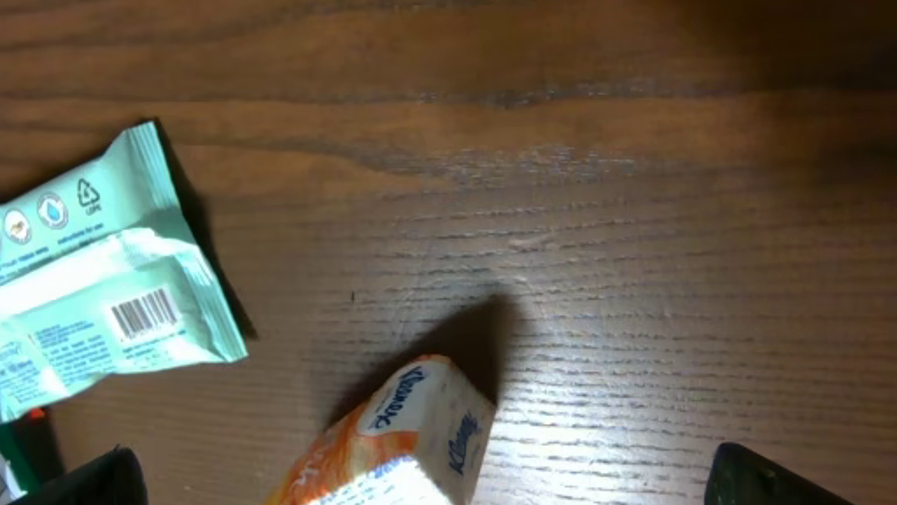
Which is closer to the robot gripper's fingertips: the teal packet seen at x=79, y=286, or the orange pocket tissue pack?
orange pocket tissue pack
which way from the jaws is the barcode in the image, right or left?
left
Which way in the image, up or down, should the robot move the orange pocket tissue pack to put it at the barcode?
up
